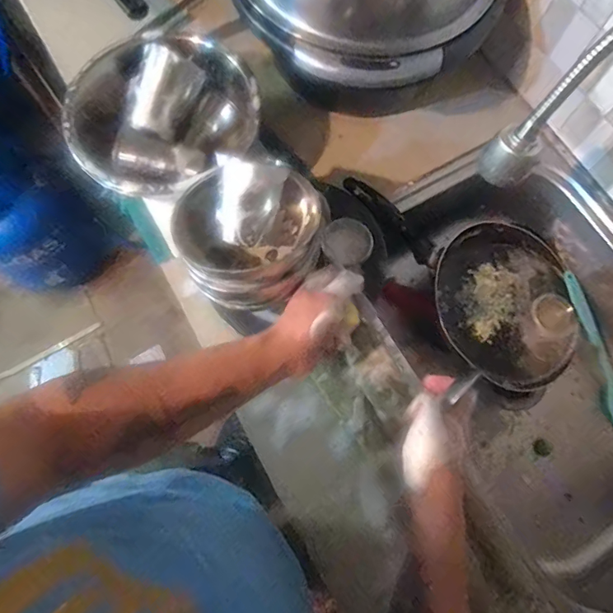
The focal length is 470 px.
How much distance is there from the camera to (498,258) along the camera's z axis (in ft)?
2.436

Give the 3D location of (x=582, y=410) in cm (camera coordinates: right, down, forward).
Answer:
(43.1, 16.3, 72.1)

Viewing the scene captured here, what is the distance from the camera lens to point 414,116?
2.203 feet

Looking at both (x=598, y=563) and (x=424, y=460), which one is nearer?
(x=424, y=460)

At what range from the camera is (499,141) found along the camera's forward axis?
0.443 metres

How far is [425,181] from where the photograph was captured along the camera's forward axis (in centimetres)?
66.2

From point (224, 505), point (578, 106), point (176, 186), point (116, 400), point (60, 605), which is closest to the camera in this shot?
point (60, 605)

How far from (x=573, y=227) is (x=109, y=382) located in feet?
2.199

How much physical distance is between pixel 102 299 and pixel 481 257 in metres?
1.201

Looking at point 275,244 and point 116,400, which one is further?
point 275,244

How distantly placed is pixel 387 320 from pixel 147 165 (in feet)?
1.377

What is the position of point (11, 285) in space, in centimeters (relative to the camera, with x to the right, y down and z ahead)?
(-89.5, -6.5, 143.8)

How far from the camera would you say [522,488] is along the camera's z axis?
661 mm

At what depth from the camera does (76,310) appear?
4.898ft

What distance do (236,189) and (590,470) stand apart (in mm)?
645

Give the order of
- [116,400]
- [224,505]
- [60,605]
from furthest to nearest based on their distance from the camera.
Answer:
[224,505] → [116,400] → [60,605]

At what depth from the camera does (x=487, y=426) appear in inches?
27.77

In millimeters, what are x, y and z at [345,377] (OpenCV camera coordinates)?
(48, 86, 564)

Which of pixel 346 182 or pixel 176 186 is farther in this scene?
pixel 346 182

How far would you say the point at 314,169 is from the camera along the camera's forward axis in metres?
0.667

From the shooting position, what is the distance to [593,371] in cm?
72.5

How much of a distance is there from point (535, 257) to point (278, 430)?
0.499 meters

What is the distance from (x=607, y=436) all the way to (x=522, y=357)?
0.558ft
